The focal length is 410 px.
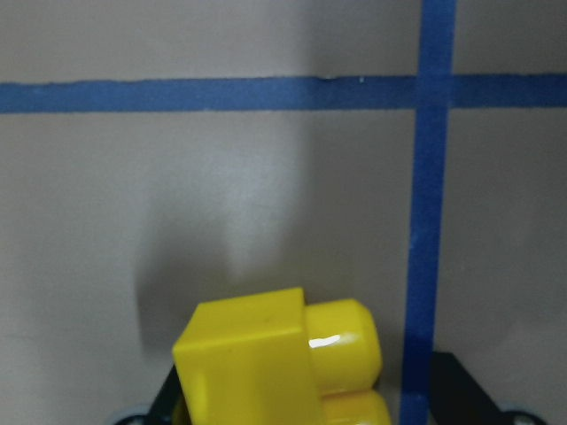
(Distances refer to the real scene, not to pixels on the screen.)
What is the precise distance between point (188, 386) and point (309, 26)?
115mm

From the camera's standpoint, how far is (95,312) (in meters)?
0.154

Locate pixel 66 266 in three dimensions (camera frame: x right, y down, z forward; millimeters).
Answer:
(-81, 20, 150)

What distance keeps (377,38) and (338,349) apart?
0.318 feet

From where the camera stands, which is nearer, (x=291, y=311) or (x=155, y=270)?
(x=291, y=311)

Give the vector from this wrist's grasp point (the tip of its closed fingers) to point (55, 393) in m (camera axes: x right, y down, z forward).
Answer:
(-0.104, 0.014, 0.001)

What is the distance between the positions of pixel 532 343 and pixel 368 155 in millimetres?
92

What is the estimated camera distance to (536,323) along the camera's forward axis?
148 mm

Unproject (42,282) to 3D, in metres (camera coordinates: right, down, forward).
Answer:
(-0.091, 0.026, 0.152)

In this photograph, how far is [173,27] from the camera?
131mm

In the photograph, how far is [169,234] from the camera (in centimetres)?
14.6

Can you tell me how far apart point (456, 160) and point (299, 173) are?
0.173ft

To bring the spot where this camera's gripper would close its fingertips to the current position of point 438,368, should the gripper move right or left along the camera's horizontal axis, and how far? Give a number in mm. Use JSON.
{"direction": "right", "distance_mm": 39}

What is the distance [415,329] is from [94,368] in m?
0.123

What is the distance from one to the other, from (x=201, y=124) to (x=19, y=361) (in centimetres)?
11.8

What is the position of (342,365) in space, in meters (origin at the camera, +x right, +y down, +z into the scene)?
(0.016, 0.045, 0.119)

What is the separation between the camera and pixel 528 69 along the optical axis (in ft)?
0.428

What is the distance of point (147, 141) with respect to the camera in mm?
139

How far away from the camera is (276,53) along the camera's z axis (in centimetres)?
13.2

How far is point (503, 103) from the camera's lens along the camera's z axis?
133 mm

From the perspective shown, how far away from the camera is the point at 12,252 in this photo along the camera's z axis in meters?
0.150

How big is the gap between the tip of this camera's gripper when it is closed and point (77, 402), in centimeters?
9.7
